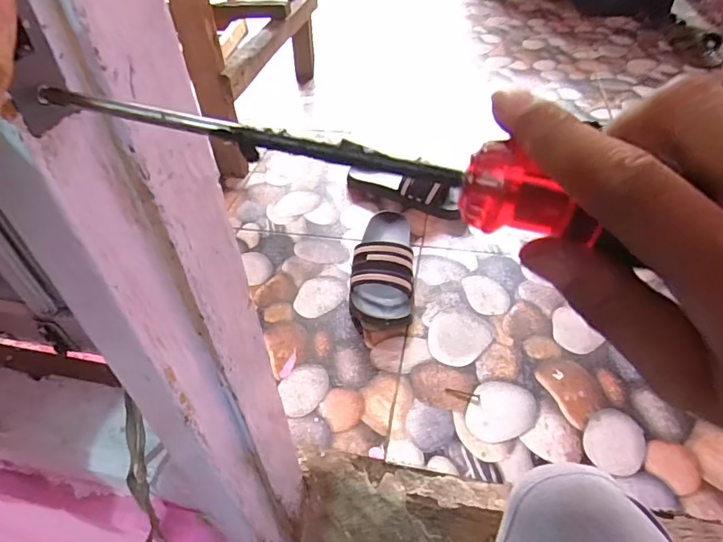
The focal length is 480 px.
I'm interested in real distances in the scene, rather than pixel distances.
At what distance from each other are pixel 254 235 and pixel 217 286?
24.56 inches

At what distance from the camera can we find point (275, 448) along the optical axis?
0.440m

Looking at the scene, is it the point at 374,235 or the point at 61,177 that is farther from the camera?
the point at 374,235

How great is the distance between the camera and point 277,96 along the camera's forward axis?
149.4 centimetres

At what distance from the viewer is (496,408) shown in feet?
2.043

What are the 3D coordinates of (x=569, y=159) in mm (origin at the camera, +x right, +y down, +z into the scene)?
(55, -30, 129)

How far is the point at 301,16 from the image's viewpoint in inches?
47.76

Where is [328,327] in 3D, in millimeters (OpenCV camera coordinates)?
(-52, 87, 737)

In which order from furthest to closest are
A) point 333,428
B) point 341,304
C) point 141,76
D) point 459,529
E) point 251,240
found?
point 251,240, point 341,304, point 333,428, point 459,529, point 141,76

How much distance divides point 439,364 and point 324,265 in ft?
0.905

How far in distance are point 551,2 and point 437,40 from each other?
0.608 metres

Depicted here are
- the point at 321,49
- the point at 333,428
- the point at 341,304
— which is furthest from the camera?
the point at 321,49

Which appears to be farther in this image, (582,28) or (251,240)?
(582,28)

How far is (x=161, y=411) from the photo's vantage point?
0.947ft

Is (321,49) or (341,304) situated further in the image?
(321,49)

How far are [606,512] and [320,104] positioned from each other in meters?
1.347

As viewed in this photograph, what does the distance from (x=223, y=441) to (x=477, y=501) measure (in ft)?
1.106

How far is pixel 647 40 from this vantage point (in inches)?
60.64

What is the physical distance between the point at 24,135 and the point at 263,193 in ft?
2.789

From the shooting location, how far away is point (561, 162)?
13.1 centimetres

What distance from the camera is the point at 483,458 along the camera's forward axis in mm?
585

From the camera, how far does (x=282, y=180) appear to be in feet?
3.396

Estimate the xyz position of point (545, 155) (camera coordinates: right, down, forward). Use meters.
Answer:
(0.051, -0.032, 0.134)
